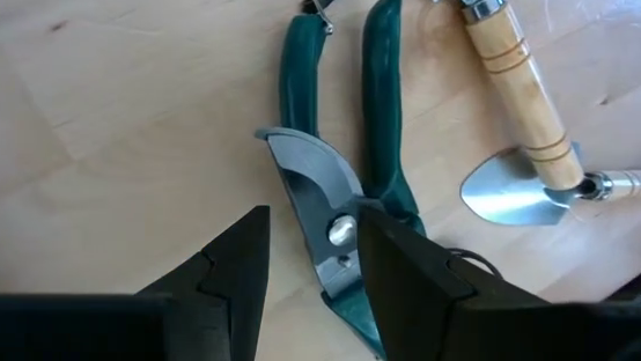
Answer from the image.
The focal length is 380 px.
The fingertips will meet the trowel near x=533, y=118 after a gripper-frame move of 11.1 centimeters right, 1.2 centimeters up and 7.5 centimeters forward.
